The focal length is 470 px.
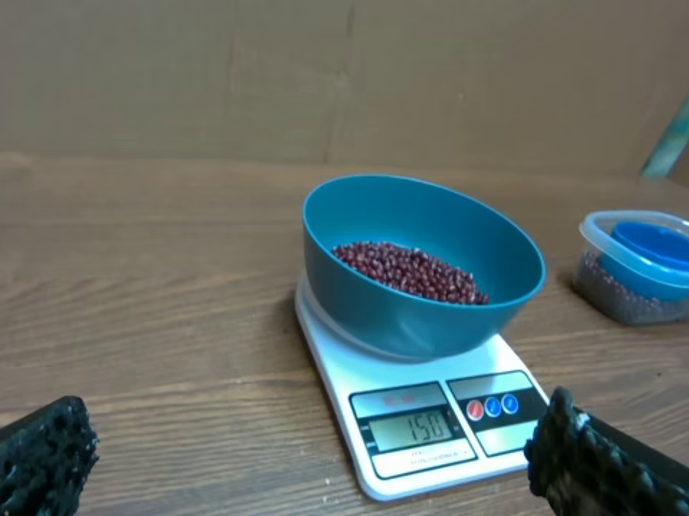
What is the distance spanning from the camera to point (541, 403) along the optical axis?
0.33 meters

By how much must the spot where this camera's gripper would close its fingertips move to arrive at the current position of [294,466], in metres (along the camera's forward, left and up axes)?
(0.173, 0.023, -0.087)

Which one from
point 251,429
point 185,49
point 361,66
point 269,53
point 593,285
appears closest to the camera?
point 251,429

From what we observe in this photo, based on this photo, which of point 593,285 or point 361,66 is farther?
point 361,66

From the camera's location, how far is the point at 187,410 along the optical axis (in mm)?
282

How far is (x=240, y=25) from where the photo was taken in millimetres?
531

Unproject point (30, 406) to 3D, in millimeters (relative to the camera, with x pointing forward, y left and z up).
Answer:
(260, 183, -87)

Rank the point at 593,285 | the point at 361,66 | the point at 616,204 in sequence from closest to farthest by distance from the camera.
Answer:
the point at 593,285 < the point at 361,66 < the point at 616,204

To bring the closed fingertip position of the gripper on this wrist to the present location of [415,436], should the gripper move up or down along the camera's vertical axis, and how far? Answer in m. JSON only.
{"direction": "down", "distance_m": 0.075}

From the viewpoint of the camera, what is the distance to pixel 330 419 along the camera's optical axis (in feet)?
0.98

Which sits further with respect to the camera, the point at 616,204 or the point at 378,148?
the point at 616,204

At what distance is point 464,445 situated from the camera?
0.29m

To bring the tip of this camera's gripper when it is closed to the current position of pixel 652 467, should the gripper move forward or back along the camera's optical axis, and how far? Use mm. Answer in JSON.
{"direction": "back", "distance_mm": 27}

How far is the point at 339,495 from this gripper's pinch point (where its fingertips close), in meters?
0.19

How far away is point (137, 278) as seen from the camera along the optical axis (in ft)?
1.23

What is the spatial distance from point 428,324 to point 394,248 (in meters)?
0.13

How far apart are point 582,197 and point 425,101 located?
0.30 meters

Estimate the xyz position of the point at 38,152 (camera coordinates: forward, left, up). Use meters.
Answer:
(0.518, 0.354, 0.122)

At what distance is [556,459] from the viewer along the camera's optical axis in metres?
0.09

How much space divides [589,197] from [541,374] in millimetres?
489

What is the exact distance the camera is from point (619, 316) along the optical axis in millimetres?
466

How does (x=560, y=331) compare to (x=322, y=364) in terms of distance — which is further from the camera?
(x=560, y=331)

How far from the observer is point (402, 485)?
258mm

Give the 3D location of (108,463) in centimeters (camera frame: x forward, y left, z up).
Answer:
(24.4, 12.8, -11.1)

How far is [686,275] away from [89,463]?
47.9 cm

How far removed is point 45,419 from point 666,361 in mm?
497

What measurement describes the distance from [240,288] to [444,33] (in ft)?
1.52
